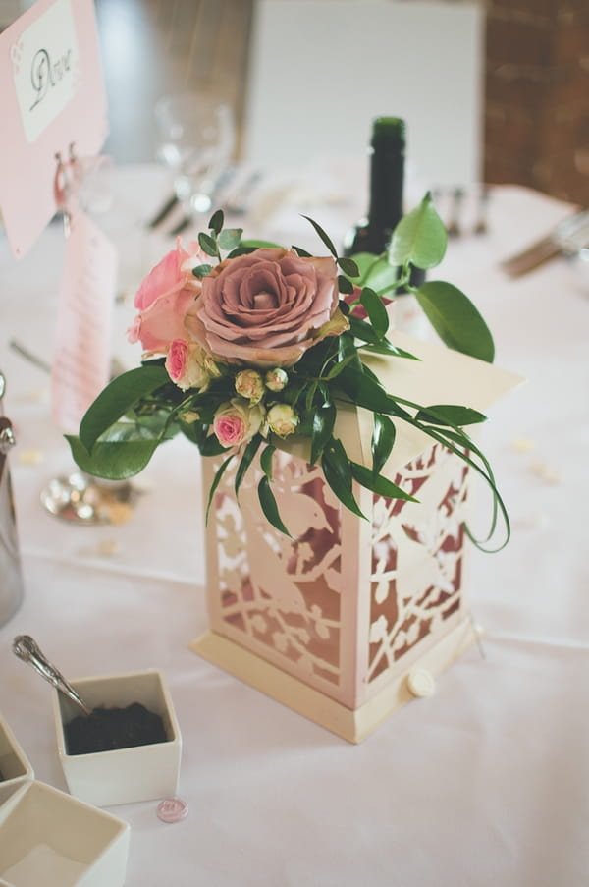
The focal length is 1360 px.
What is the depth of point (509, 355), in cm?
133.7
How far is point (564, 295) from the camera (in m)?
1.443
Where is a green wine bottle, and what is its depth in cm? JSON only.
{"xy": [383, 192], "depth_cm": 105.7}
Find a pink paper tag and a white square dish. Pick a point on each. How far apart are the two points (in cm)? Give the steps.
Pink paper tag: at (82, 323), depth ~ 102.6 cm
White square dish: at (127, 761), depth ~ 83.6 cm
Offset across the image ~ 29.2 cm
Depth offset = 102.6 - 83.6 = 19.0 cm
Distance = sqrt(offset across the image**2 + depth offset**2) = sqrt(29.2**2 + 19.0**2) = 34.8 cm
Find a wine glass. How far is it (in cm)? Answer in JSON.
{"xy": [194, 145], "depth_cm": 144.8}
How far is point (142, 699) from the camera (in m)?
0.880
